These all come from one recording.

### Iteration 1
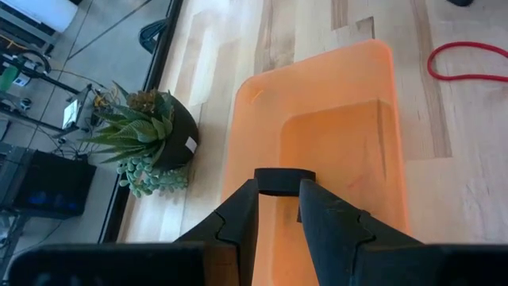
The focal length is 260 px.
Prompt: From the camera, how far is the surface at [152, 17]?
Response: 113.9 inches

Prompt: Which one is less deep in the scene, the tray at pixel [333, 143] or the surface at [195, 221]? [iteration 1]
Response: The tray at pixel [333, 143]


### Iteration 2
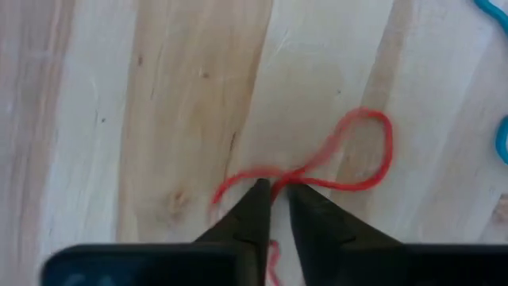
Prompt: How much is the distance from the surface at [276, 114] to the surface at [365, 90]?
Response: 1.0 inches

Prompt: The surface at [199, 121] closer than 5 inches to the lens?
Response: Yes

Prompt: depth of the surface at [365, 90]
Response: 2.7 inches

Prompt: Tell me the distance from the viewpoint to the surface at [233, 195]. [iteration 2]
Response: 2.9 inches


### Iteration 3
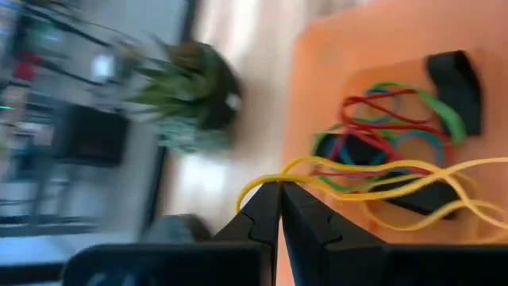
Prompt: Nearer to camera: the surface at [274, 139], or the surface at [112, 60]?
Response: The surface at [274, 139]

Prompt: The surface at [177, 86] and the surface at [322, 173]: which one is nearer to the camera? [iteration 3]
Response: The surface at [322, 173]

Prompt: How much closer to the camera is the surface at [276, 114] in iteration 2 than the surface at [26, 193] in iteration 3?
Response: 92.2 inches

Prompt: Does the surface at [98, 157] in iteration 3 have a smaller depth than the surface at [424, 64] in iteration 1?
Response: No

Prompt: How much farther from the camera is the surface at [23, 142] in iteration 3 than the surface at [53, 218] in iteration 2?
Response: 89.7 inches

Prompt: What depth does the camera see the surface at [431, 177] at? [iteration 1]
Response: 7.2 inches

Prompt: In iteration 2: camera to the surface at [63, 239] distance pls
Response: 3.1 inches

